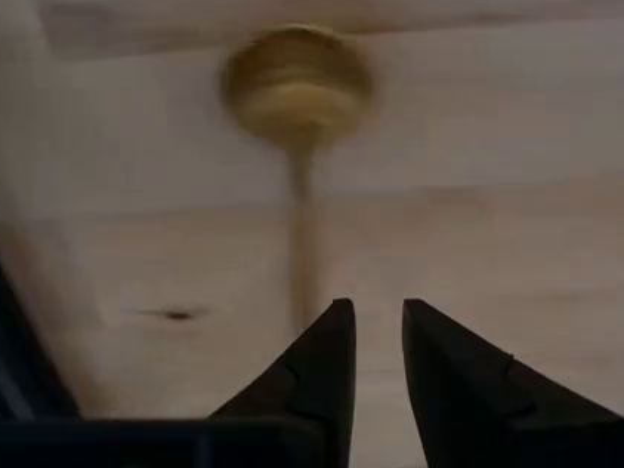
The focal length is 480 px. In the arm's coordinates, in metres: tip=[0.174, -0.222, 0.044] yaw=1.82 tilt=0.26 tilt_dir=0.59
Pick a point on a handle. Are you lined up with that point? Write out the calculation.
Handle: at (302, 239)
Spot straight below the gripper: (350, 196)
Gap right in the image ≈ -0.017 m
Gap up in the image ≈ -0.017 m
Image right, in the arm's axes = (cos(yaw), sin(yaw)) = (cos(1.82), sin(1.82)) = (-0.247, 0.969)
Image up, in the arm's axes = (-sin(yaw), cos(yaw)) = (-0.969, -0.247)
Move = gap right × image right + gap up × image up = -0.017 × (-0.247, 0.969) + (-0.017) × (-0.969, -0.247) = (0.021, -0.012) m
New position = tip + move = (0.174, -0.222) + (0.021, -0.012) = (0.195, -0.234) m
Length of the move = √(0.021² + (-0.012)²) = 0.024 m
Lined up (within 0.02 m)? 0.024 ≥ 0.02, so no
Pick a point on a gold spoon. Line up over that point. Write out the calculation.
Gold spoon: at (299, 91)
Spot straight below the gripper: (350, 196)
Gap right in the image ≈ -0.015 m
Gap up in the image ≈ 0.037 m
Image right, in the arm's axes = (cos(yaw), sin(yaw)) = (cos(1.82), sin(1.82)) = (-0.247, 0.969)
Image up, in the arm's axes = (-sin(yaw), cos(yaw)) = (-0.969, -0.247)
Move = gap right × image right + gap up × image up = -0.015 × (-0.247, 0.969) + 0.037 × (-0.969, -0.247) = (-0.032, -0.024) m
New position = tip + move = (0.174, -0.222) + (-0.032, -0.024) = (0.142, -0.246) m
Length of the move = √((-0.032)² + (-0.024)²) = 0.040 m
Lined up before moving (within 0.02 m)? 0.040 ≥ 0.02, so no
